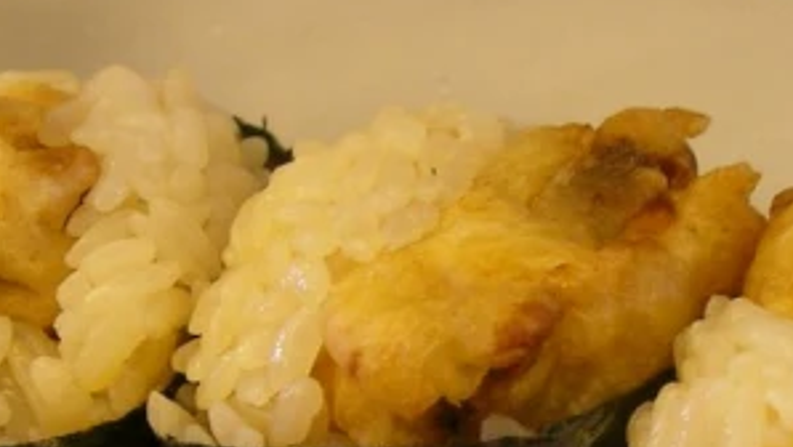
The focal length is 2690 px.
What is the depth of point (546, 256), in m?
0.243
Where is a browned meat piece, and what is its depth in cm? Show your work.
Position in the image: (541, 286)
Edges: (333, 408), (749, 168)
Apparent span = √((749 - 333)² + (408 - 168)²) = 480 px
Real span ≈ 4.4 cm
Distance = focal length · real span / apparent span = 2690 · 4.4 / 480 = 24.7 cm
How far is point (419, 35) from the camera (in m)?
0.323
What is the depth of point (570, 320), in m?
0.242
